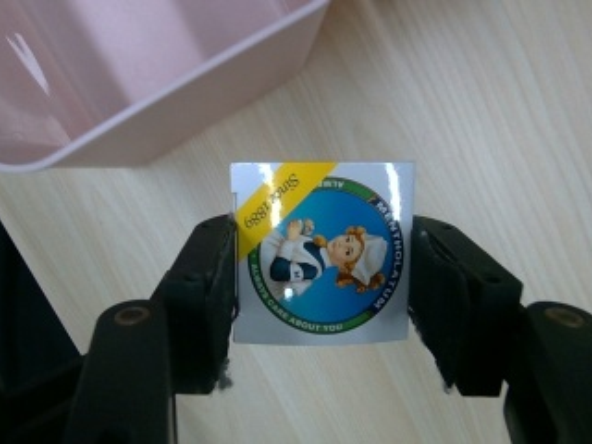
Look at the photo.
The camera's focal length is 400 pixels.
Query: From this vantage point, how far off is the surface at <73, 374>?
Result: Maybe 0.066 m.
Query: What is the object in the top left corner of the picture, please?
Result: A pink plastic container.
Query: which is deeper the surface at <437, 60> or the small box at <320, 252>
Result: Probably the surface at <437, 60>.
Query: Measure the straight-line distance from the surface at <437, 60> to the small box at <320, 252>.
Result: The distance is about 0.222 m.
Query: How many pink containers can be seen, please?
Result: One.
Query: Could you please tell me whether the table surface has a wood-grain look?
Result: Yes, it does.
